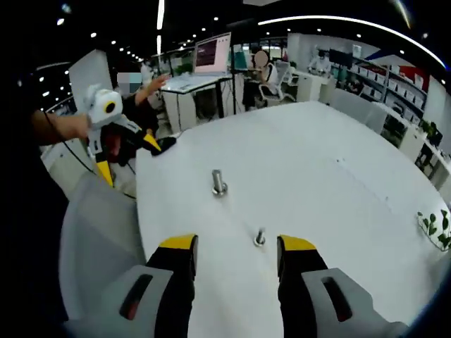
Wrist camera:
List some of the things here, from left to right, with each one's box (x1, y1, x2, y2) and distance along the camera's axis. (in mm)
- silver metal bolt: [212, 170, 228, 196]; 323 mm
- silver metal bolt: [254, 227, 266, 246]; 241 mm
- white office chair: [259, 61, 290, 103]; 2247 mm
- white office chair: [283, 67, 299, 101]; 2498 mm

